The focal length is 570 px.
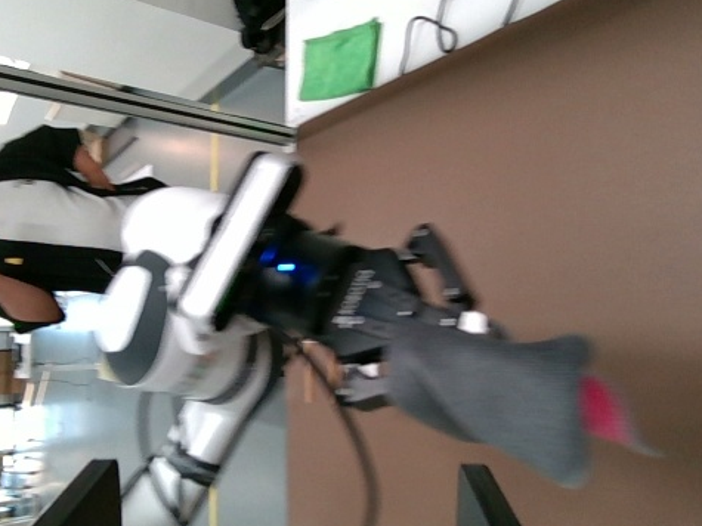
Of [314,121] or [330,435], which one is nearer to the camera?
[330,435]

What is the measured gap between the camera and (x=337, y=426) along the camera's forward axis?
4.196ft

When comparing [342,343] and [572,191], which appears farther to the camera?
[572,191]

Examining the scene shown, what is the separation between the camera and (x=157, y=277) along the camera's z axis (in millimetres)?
416

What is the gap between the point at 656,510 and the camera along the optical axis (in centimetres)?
74.2

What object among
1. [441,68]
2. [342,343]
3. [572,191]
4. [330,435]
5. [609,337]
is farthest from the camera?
[330,435]

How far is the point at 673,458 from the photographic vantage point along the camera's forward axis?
73.1cm

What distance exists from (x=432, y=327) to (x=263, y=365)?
20.4 centimetres

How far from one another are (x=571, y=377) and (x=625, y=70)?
693mm

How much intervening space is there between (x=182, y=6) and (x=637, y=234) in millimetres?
2334

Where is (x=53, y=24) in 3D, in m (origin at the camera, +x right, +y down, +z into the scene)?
(-1.348, -1.084, 2.535)

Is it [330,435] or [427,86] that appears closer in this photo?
[427,86]

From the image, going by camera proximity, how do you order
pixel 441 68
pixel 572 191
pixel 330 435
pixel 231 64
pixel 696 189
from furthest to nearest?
pixel 231 64 → pixel 330 435 → pixel 441 68 → pixel 572 191 → pixel 696 189

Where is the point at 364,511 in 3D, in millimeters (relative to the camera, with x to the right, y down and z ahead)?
(27, 524, 1198)

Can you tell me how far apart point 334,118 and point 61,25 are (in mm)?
1924

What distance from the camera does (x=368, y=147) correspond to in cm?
124.3

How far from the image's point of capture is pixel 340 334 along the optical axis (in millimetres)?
360

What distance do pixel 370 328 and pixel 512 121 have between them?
2.323 feet

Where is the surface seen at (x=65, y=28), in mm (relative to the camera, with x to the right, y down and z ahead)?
(-1316, -1082, 2582)

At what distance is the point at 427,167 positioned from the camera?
1.10m

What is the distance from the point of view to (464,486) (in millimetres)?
140

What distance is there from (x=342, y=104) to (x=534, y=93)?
486mm

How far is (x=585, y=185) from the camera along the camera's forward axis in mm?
844
